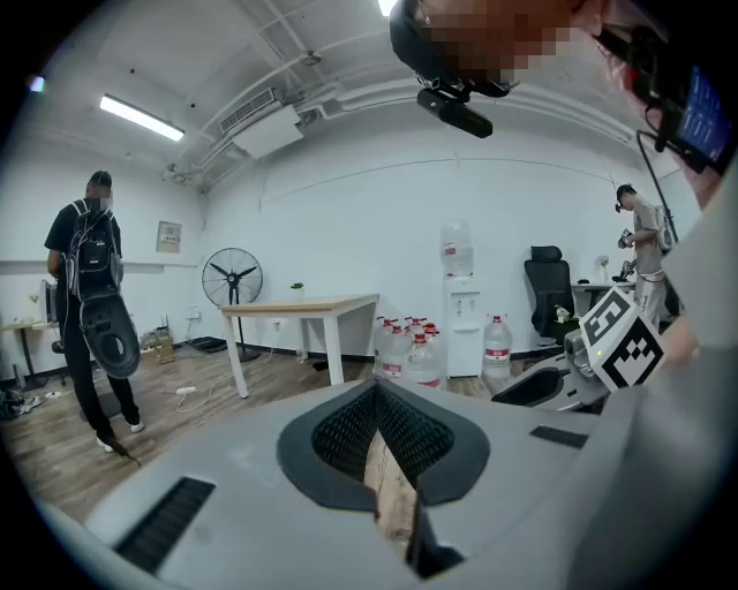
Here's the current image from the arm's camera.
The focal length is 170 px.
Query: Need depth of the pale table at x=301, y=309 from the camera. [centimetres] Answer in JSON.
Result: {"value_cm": 80.7}
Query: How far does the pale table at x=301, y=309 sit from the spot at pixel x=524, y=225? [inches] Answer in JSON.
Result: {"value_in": 79.7}
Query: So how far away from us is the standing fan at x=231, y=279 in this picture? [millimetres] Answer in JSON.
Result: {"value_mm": 1730}
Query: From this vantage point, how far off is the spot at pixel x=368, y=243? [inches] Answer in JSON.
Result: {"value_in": 66.6}
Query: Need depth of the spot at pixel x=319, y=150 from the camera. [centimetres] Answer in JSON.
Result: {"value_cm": 179.0}
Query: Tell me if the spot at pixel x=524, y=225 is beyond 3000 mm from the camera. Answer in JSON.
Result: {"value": false}
